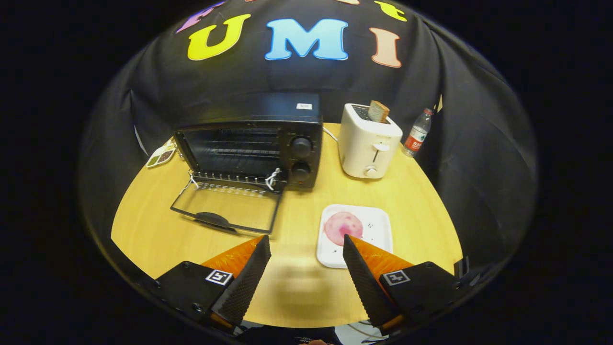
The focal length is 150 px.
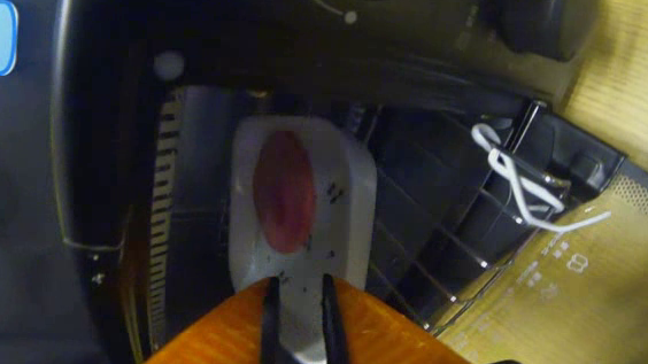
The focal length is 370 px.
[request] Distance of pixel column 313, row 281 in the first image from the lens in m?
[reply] The camera is 0.197 m from pixel column 313, row 281 in the first image.
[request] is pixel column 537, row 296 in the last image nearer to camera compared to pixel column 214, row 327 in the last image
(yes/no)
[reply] no
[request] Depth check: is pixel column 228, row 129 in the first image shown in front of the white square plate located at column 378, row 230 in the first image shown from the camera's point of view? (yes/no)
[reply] yes
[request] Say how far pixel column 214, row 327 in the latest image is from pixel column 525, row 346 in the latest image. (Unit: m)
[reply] Close to 0.172 m.
